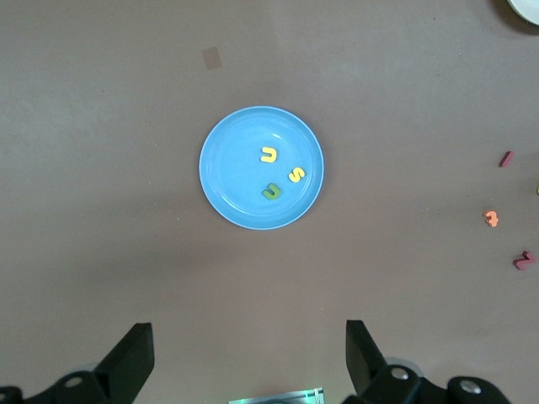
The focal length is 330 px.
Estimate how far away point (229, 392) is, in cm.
65.2
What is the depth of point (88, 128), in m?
0.517
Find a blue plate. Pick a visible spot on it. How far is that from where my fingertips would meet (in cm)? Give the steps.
Where the fingertips would meet: at (251, 329), depth: about 16.4 cm
Blue plate: at (258, 188), depth: about 54.4 cm
Ahead = object depth - fingertip depth = 54.4 - 16.4 = 38.0 cm
Right of the fingertips: about -1.2 cm
Down from the fingertips: about -9.0 cm
Total distance = sqrt(ahead^2 + right^2 + down^2) = sqrt(38.0^2 + (-1.2)^2 + (-9.0)^2) = 39.1 cm
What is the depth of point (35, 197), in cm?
54.1
